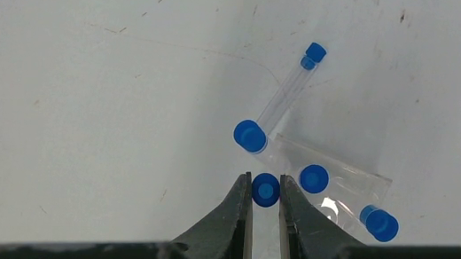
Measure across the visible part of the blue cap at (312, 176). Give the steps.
Actual size: about 1.2 cm
Endpoints: (304, 168), (323, 188)
Apparent size = sqrt((323 - 304)^2 + (188 - 168)^2) = 28 px
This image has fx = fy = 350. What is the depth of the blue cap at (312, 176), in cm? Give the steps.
Depth = focal length * actual size / apparent size = 350 * 1.2 / 28 = 15.0 cm
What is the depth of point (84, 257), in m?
0.034
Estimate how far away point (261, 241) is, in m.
0.240
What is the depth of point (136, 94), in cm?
25.2
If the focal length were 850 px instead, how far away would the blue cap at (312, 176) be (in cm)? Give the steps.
Depth = focal length * actual size / apparent size = 850 * 1.2 / 28 = 36.4 cm
